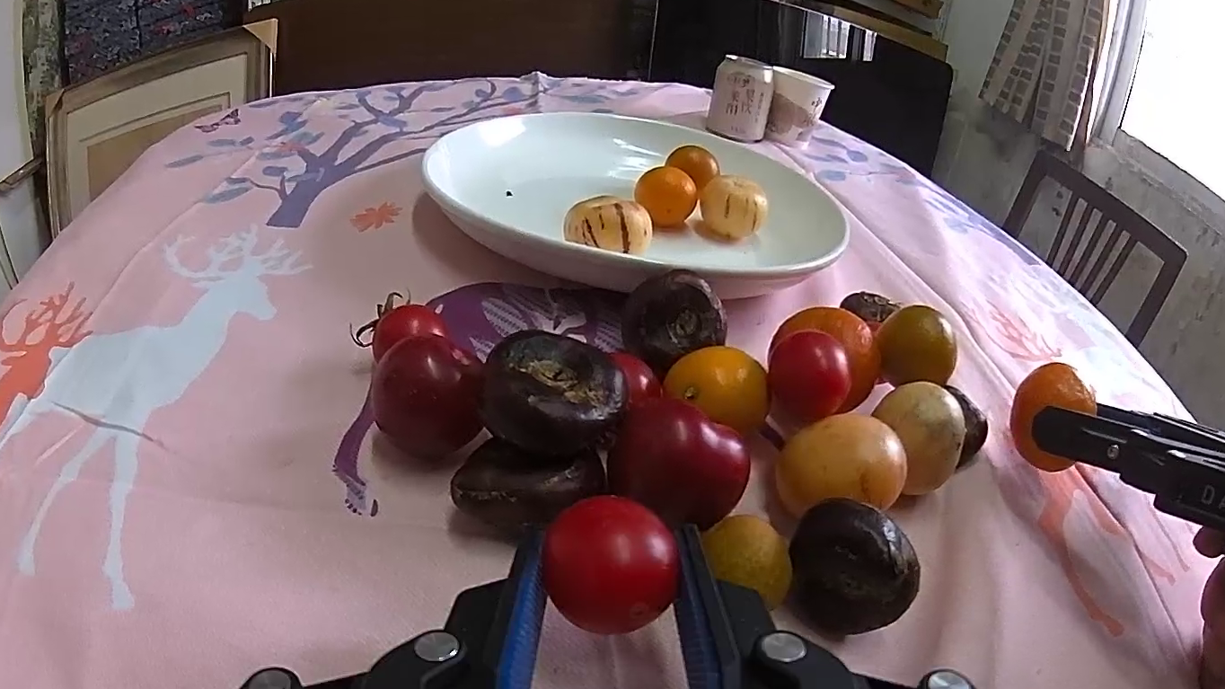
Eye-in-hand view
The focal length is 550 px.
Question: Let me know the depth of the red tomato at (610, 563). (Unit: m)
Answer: Its depth is about 0.105 metres.

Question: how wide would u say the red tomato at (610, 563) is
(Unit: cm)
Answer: I'd estimate 2.8 centimetres.

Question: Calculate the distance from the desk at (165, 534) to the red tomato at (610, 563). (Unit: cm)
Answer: My estimate is 14.2 centimetres.

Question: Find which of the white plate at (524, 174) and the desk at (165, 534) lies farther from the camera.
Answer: The white plate is further.

